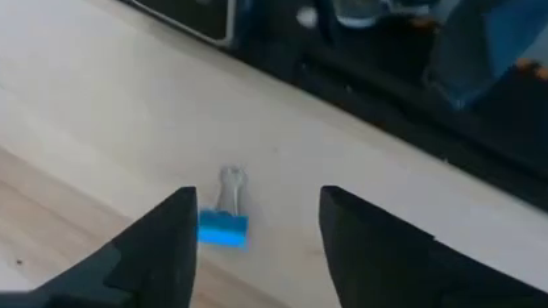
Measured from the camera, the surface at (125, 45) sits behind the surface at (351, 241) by 0.05 meters.
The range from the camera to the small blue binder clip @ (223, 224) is 0.13 meters.
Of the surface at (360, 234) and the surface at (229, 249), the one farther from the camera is the surface at (229, 249).
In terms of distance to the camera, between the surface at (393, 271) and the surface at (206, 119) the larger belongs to the surface at (206, 119).
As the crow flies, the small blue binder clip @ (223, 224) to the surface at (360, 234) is 0.05 meters.
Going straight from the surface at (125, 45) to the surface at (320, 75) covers 0.07 meters.
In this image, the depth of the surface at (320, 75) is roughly 0.15 meters.
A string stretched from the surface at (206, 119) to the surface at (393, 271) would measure 0.08 meters.
